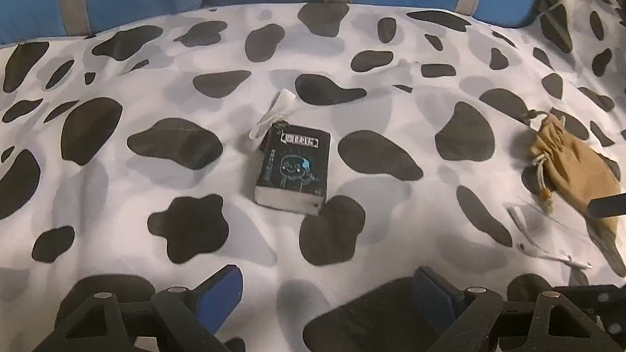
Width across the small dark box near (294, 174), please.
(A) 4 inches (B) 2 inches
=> B
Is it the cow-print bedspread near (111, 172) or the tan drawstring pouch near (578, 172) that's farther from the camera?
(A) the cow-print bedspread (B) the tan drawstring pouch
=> B
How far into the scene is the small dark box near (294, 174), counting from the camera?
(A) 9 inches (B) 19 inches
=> A
